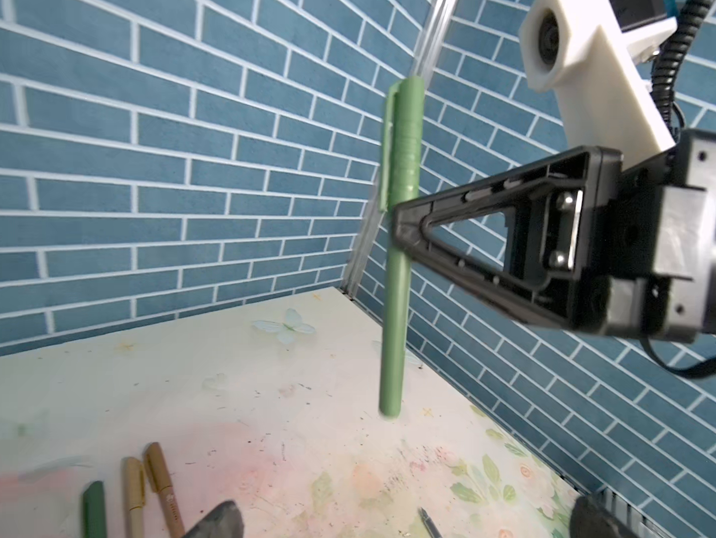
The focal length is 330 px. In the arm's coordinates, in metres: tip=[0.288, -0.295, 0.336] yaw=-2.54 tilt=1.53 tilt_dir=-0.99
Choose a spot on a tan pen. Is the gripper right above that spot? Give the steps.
Tan pen: pixel (155, 464)
Going straight down, the gripper lands: below the image
Offset right in the image ≈ -0.166 m
Offset up in the image ≈ 0.203 m
Image right, in the arm's axes = (cos(yaw), sin(yaw)) = (cos(-2.54), sin(-2.54)) = (-0.824, -0.566)
Image up, in the arm's axes = (-sin(yaw), cos(yaw)) = (0.566, -0.824)
Move = offset right × image right + offset up × image up = -0.166 × (-0.824, -0.566) + 0.203 × (0.566, -0.824) = (0.252, -0.073) m
New position = tip + move = (0.288, -0.295) + (0.252, -0.073) = (0.540, -0.368) m
Length of the move = √(0.252² + (-0.073)²) = 0.262 m
Lined up (within 0.02 m)? 0.262 ≥ 0.02, so no
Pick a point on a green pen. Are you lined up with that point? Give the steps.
Green pen: pixel (92, 499)
Going straight down, the gripper lands: below the image
Offset right in the image ≈ -0.199 m
Offset up in the image ≈ 0.157 m
Image right, in the arm's axes = (cos(yaw), sin(yaw)) = (cos(-2.54), sin(-2.54)) = (-0.824, -0.566)
Image up, in the arm's axes = (-sin(yaw), cos(yaw)) = (0.566, -0.824)
Move = offset right × image right + offset up × image up = -0.199 × (-0.824, -0.566) + 0.157 × (0.566, -0.824) = (0.253, -0.017) m
New position = tip + move = (0.288, -0.295) + (0.253, -0.017) = (0.541, -0.312) m
Length of the move = √(0.253² + (-0.017)²) = 0.254 m
Lined up (within 0.02 m)? 0.254 ≥ 0.02, so no
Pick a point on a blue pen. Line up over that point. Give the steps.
Blue pen: pixel (427, 522)
Going straight down, the gripper lands: below the image
Offset right in the image ≈ 0.175 m
Offset up in the image ≈ 0.220 m
Image right, in the arm's axes = (cos(yaw), sin(yaw)) = (cos(-2.54), sin(-2.54)) = (-0.824, -0.566)
Image up, in the arm's axes = (-sin(yaw), cos(yaw)) = (0.566, -0.824)
Move = offset right × image right + offset up × image up = 0.175 × (-0.824, -0.566) + 0.220 × (0.566, -0.824) = (-0.020, -0.280) m
New position = tip + move = (0.288, -0.295) + (-0.020, -0.280) = (0.268, -0.575) m
Length of the move = √((-0.020)² + (-0.280)²) = 0.281 m
Already lined up (within 0.02 m)? 0.281 ≥ 0.02, so no
